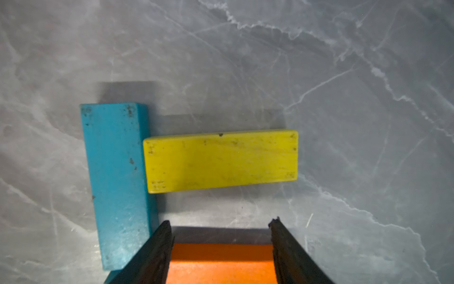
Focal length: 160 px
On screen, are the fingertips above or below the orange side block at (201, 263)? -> Above
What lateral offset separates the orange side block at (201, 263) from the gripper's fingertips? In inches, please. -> 0.5 inches left
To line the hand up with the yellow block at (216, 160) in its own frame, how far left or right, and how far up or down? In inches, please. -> 0.2 inches left and 1.4 inches up
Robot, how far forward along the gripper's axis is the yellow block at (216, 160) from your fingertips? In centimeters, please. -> About 1.5 centimeters
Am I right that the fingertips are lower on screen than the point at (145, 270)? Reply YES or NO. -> NO
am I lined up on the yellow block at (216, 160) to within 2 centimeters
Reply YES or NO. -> NO
